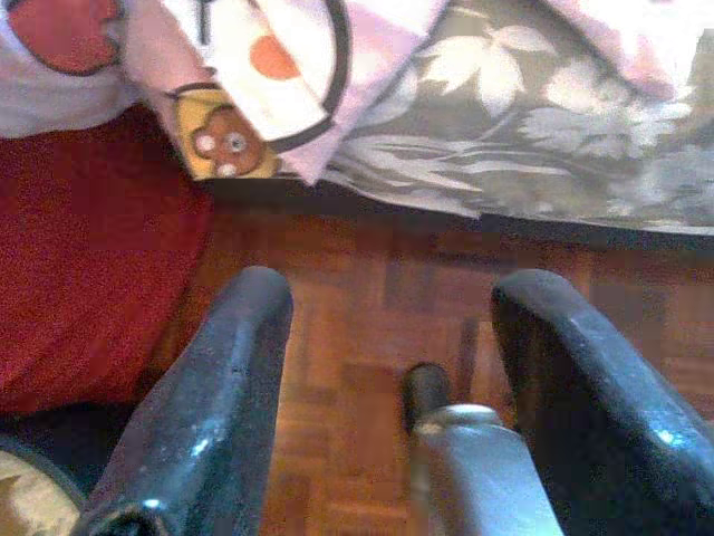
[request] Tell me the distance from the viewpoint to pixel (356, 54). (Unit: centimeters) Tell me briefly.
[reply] In this image, the depth of pixel (356, 54) is roughly 28.8 centimeters.
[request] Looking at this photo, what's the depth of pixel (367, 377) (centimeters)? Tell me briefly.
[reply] Pixel (367, 377) appears at a camera distance of 67.2 centimeters.
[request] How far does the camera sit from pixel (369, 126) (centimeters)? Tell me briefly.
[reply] Relative to the camera, pixel (369, 126) sits at a depth of 37.0 centimeters.
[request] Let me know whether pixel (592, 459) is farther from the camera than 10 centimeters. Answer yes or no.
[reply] No
